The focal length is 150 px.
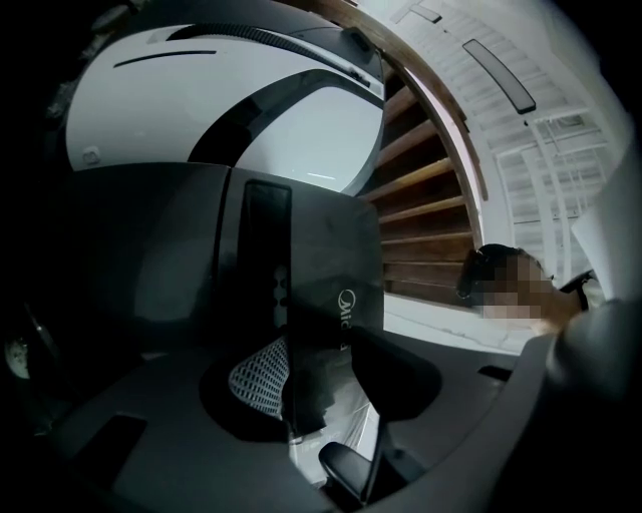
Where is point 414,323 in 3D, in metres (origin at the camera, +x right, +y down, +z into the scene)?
(1.164, 0.894, 1.624)

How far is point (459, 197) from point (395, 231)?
79.0 cm

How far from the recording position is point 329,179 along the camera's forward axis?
15.63 inches

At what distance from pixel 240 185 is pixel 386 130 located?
5.183ft

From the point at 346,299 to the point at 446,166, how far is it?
1.370 meters

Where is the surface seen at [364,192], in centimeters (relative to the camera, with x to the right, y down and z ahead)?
(48.4, -66.6, 161.3)

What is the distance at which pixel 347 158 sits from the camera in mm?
359

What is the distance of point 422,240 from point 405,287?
0.788 meters

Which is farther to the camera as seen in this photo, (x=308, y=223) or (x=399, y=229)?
(x=399, y=229)

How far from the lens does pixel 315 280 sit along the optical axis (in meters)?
0.103

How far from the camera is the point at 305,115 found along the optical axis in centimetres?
26.6

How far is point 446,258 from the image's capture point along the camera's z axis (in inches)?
48.25

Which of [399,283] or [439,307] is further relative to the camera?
[399,283]

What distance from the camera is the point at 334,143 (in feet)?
1.067

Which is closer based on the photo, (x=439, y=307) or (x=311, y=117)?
(x=311, y=117)

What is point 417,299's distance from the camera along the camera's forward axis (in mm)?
1725

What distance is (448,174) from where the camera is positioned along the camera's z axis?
0.924 metres
